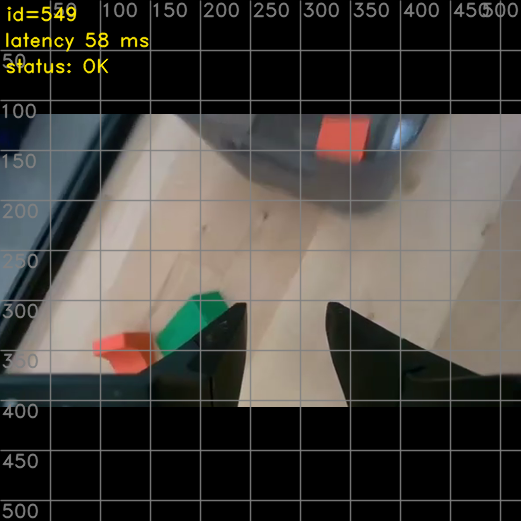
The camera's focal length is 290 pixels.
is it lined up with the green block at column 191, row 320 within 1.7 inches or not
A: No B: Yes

A

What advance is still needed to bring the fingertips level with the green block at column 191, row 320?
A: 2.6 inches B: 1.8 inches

A

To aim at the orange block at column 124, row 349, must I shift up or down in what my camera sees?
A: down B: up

A

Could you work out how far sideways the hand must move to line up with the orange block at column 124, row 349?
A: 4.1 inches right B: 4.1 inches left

B

